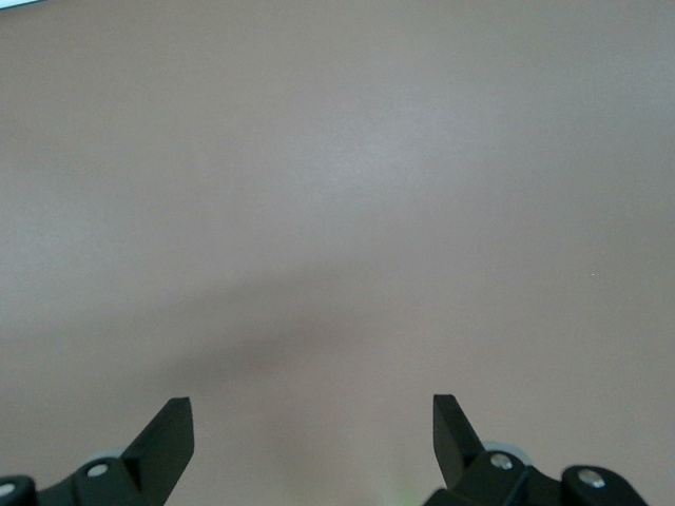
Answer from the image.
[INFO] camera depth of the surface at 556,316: 66.0 cm
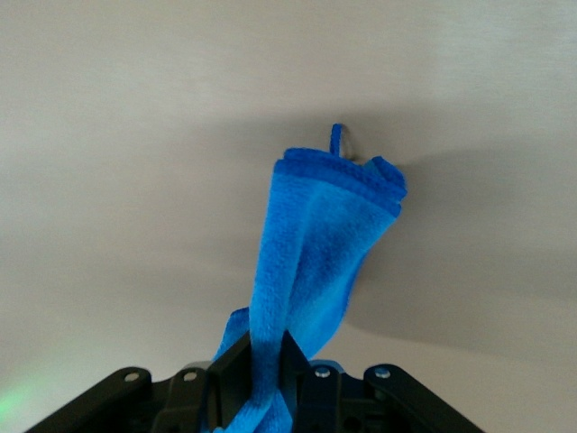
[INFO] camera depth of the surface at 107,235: 34.9 cm
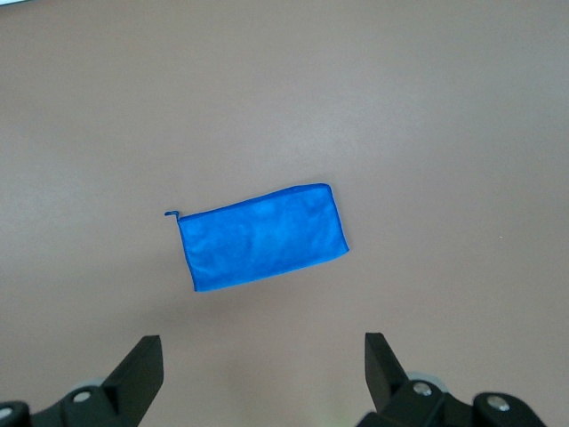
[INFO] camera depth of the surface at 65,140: 63.6 cm
